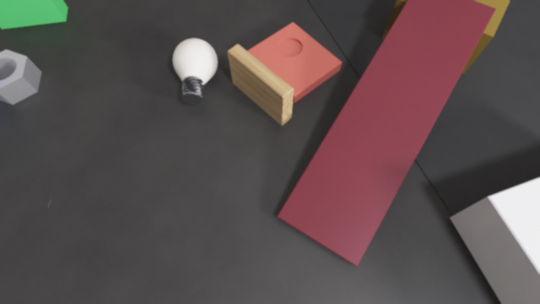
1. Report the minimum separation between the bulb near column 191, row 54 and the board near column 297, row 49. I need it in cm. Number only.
2.9
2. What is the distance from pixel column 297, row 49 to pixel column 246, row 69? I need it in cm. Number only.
7.1
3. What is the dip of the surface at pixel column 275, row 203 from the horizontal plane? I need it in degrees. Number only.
0
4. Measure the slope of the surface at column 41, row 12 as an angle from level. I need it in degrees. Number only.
90
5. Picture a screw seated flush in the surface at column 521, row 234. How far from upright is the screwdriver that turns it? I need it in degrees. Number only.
1
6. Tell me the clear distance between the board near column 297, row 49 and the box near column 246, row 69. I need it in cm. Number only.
1.3
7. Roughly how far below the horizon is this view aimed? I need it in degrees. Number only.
64
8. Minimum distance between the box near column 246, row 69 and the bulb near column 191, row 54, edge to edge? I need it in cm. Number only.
1.3
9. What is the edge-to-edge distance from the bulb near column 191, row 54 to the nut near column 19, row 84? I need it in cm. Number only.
12.4
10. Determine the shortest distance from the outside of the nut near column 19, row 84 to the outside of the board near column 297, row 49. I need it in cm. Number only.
18.7
